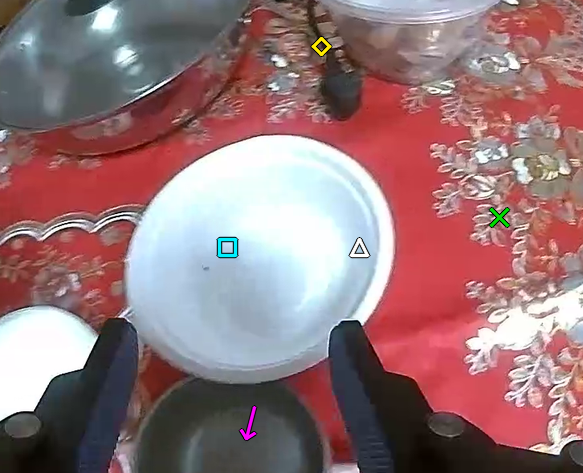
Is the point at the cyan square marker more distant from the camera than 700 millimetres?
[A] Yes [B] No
B
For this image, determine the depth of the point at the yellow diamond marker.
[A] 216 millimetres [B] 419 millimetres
B
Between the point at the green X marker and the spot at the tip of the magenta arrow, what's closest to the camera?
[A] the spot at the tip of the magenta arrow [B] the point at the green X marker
A
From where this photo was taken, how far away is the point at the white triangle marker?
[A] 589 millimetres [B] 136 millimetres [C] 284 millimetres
C
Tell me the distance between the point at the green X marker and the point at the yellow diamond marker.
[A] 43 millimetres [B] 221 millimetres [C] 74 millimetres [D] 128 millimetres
B
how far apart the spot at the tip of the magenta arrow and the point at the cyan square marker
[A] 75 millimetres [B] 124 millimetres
B
